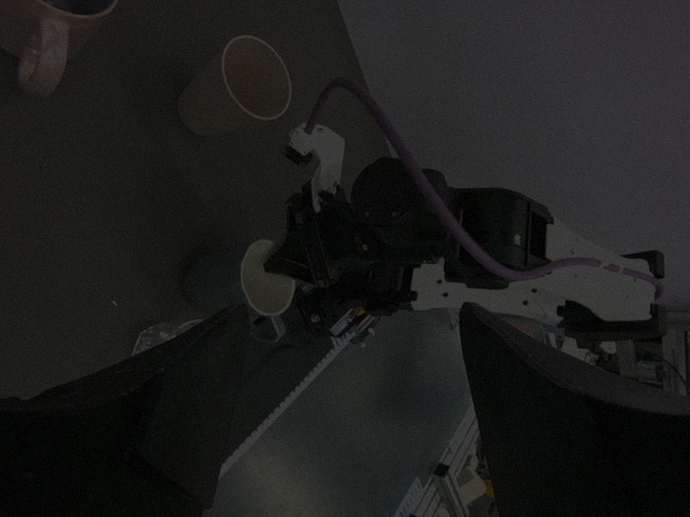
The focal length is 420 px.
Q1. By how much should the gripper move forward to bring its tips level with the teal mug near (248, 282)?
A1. Only counting the approach direction, the teal mug near (248, 282) is forward of the fingertip plane by 20.7 cm.

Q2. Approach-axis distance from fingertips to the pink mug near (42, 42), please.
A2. Counting only the direction the gripper points, the pink mug near (42, 42) is ahead of the jaw tips by 26.0 cm.

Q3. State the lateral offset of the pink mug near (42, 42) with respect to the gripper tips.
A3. The lateral offset of the pink mug near (42, 42) from the gripper fingertips is 24.7 cm to the left.

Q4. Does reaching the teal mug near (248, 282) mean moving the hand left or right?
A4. For alignment with the teal mug near (248, 282), the direction of travel is left.

